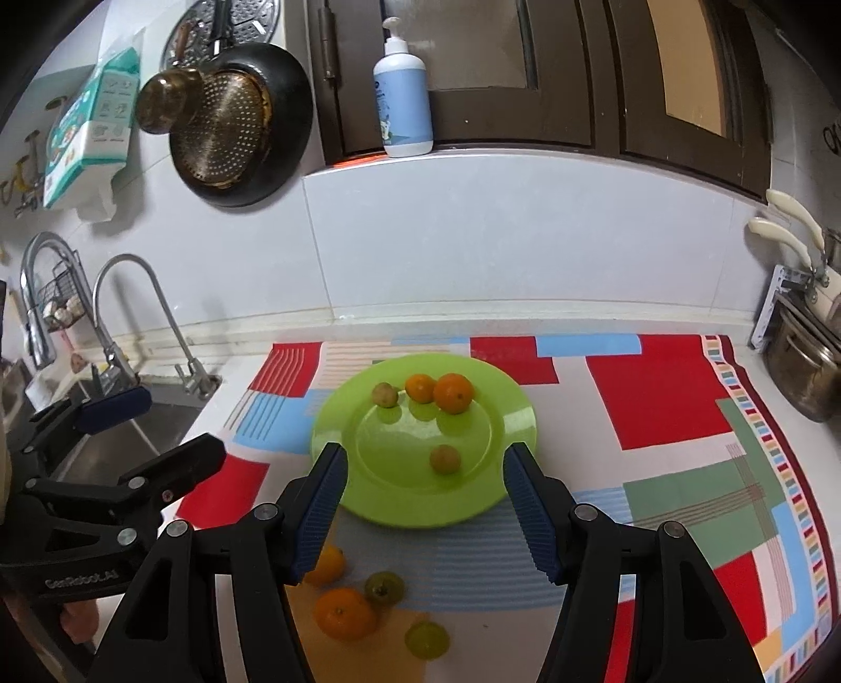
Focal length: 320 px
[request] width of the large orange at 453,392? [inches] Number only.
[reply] 1.5
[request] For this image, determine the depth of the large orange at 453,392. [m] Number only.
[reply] 0.309
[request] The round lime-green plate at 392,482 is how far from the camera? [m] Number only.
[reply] 0.268
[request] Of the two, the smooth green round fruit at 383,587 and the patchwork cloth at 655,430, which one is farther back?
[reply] patchwork cloth
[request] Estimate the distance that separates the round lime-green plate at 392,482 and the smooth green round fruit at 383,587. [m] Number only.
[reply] 0.103
